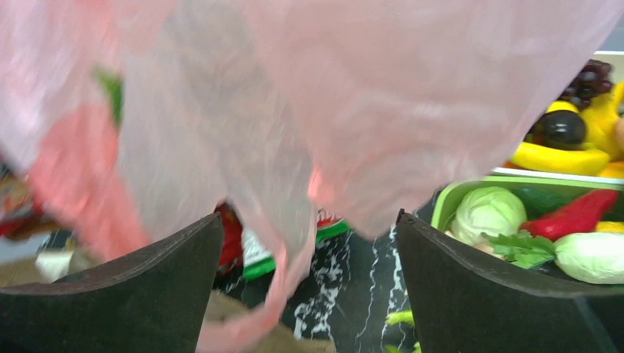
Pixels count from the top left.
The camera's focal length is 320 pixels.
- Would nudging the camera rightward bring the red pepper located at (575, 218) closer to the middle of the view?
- Yes
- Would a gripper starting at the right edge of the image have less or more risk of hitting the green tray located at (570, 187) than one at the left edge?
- More
